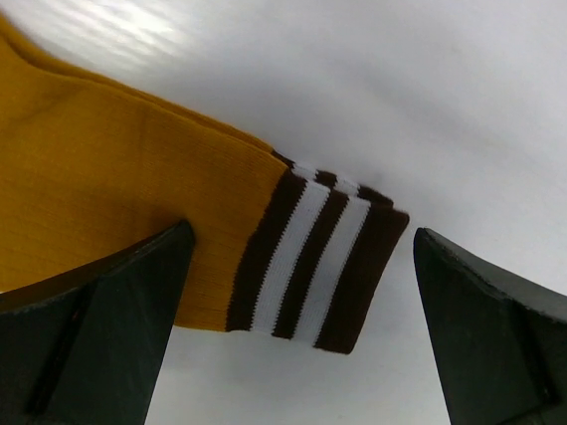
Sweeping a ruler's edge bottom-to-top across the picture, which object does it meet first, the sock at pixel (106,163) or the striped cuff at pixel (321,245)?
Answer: the striped cuff
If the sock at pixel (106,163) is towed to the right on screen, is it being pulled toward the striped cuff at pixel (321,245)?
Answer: yes
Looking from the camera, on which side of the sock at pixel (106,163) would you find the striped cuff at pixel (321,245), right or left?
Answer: right
